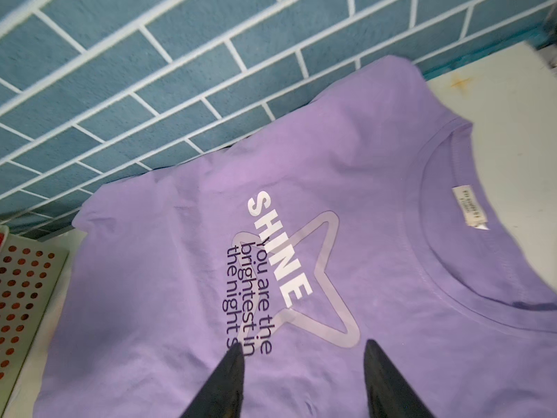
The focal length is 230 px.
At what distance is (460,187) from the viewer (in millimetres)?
225

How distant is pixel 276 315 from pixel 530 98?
346 millimetres

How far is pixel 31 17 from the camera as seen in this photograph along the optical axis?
8.85 inches

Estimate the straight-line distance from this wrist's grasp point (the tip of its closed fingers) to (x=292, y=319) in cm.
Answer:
16.7

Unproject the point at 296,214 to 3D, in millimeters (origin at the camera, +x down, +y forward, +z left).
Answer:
(7, 291, -24)

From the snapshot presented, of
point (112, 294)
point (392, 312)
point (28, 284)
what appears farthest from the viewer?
point (28, 284)

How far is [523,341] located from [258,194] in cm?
29.7

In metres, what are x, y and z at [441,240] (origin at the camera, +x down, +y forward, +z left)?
(0.029, 0.216, -0.162)

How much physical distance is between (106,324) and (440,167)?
47.5 cm

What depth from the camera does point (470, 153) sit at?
0.233 m

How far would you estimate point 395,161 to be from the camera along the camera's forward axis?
0.263 metres

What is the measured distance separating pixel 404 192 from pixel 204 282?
0.862 ft

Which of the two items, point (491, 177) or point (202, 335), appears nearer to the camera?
point (491, 177)

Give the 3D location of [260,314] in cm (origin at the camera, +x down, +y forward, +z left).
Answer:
(11.2, 26.4, 1.9)

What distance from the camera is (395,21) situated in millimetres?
250

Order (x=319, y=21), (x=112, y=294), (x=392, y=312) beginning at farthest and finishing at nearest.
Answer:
1. (x=112, y=294)
2. (x=319, y=21)
3. (x=392, y=312)

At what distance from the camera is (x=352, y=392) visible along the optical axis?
0.203 metres

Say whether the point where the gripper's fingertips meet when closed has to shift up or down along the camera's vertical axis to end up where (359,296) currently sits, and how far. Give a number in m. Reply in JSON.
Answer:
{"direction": "down", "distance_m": 0.030}

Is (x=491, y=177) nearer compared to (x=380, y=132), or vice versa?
(x=491, y=177)

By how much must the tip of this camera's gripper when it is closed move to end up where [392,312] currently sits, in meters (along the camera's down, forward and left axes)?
(0.039, 0.120, -0.102)

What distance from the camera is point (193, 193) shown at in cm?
37.7

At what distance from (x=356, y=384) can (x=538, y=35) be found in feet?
1.396

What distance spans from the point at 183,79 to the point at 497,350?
390 millimetres

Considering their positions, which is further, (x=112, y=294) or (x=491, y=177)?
(x=112, y=294)

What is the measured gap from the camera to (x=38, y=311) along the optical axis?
410 mm

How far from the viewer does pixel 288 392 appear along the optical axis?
0.226 meters

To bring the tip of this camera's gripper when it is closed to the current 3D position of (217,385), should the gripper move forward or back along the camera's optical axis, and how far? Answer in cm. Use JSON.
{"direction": "back", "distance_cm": 2.1}
